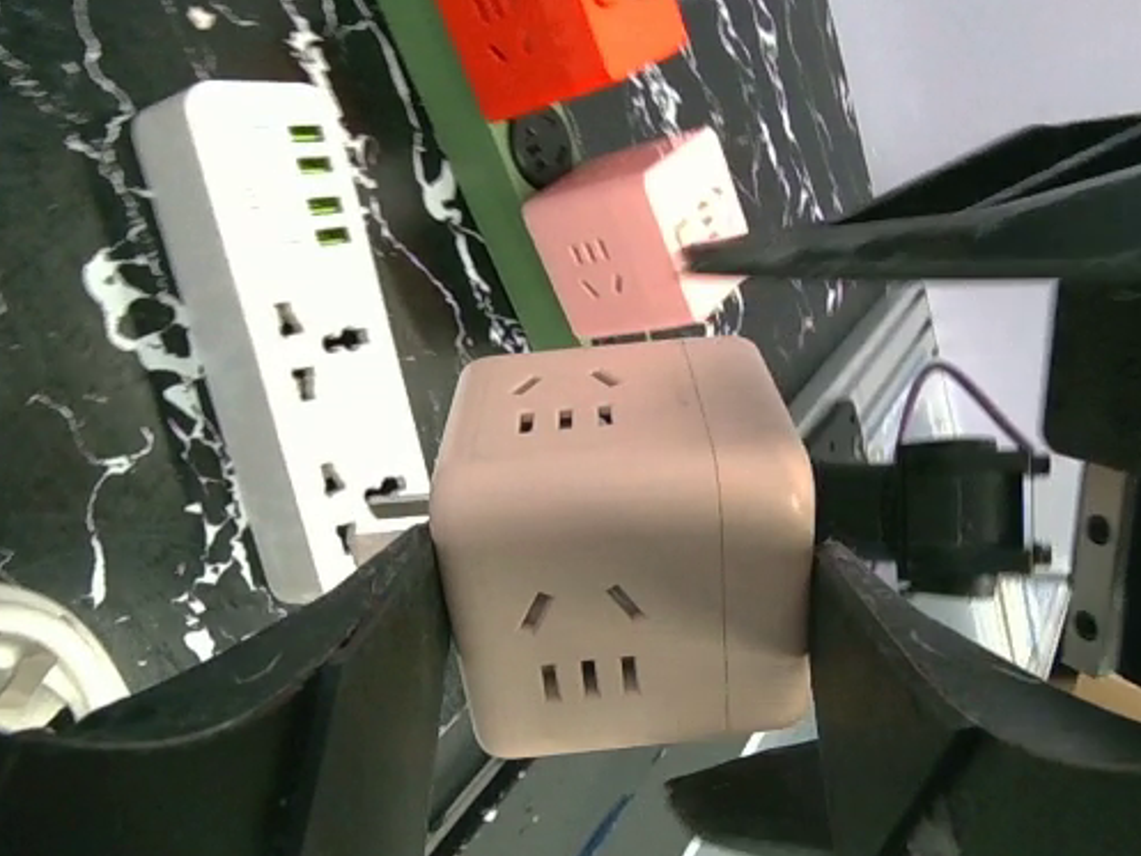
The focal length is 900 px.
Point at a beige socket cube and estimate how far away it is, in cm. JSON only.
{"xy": [623, 489], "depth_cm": 12.7}
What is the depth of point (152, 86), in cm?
26.2
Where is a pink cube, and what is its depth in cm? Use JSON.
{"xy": [611, 226], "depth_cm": 32.5}
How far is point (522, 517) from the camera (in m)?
0.126
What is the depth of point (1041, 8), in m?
0.630
